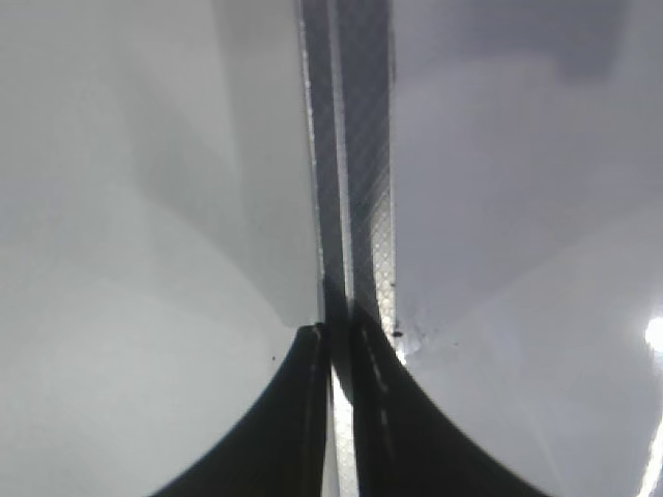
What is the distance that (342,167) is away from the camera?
0.320 ft

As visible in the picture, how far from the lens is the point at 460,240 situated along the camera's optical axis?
4.16 inches

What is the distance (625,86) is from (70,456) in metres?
0.148

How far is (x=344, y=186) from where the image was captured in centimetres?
9.9

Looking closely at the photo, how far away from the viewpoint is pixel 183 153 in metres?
0.098

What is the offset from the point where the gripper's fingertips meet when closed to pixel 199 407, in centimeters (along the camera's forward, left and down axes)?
(0.4, 3.4, 1.1)

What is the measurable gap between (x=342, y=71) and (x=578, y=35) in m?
0.041

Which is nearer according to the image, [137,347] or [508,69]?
[508,69]

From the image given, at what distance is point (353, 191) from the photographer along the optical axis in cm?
10.0

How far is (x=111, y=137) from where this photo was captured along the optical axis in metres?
0.095

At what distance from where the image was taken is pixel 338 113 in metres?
0.093

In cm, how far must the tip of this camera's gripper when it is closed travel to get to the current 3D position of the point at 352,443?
2.7

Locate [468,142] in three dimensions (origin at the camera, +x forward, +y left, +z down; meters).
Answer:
(0.096, -0.026, -0.017)

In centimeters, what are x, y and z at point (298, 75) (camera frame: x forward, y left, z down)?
(9.0, 0.6, -2.8)

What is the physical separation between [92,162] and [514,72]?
0.079 metres

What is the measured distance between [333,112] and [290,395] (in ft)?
0.165

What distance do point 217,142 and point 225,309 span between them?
3.8cm

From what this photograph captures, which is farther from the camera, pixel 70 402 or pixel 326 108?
pixel 70 402

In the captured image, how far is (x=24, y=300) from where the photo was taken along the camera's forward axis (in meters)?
0.108

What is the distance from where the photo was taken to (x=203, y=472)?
0.216 ft

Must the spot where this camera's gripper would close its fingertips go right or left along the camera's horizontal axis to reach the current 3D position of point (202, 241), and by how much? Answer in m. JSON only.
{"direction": "left", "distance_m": 0.029}

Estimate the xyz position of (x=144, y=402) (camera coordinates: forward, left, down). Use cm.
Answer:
(12.2, 4.5, 4.1)

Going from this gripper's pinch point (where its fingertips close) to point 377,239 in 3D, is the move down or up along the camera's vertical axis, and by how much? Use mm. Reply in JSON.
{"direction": "up", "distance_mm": 30}

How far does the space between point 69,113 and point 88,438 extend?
0.080 m

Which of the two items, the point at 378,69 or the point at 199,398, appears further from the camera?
the point at 199,398
